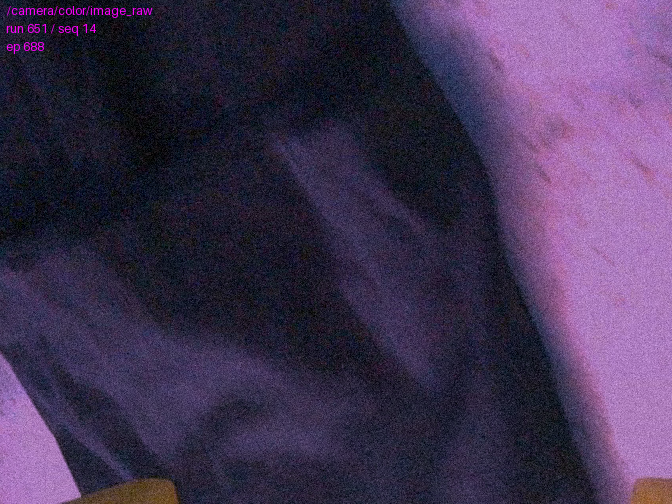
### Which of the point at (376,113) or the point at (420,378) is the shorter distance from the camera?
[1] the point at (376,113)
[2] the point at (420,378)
[1]

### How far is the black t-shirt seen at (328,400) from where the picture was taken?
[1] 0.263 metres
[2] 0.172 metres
[2]

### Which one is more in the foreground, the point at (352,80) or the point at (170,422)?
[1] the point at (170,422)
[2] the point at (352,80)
[2]

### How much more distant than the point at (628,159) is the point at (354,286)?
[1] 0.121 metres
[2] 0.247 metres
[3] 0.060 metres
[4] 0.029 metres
[4]

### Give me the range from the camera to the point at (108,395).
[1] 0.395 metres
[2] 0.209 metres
[2]

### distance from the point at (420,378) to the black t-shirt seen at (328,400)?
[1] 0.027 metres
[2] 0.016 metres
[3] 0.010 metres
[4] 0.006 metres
[1]

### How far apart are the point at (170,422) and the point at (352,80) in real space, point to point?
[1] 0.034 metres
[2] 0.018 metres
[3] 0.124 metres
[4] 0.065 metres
[3]

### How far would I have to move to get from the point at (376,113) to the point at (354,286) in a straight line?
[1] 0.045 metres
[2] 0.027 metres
[1]

